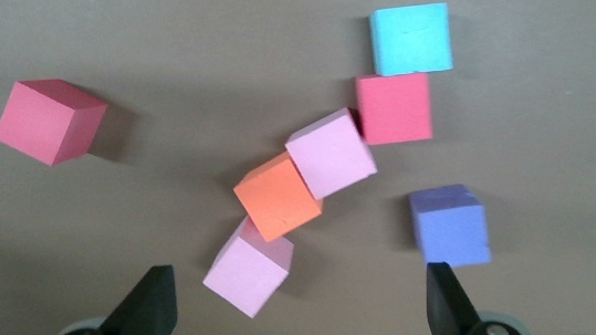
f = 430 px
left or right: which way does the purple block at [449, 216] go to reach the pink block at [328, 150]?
left
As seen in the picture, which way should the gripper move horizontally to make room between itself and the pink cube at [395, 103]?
left
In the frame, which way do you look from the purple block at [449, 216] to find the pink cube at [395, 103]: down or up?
up
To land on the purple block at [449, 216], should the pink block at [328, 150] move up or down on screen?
down
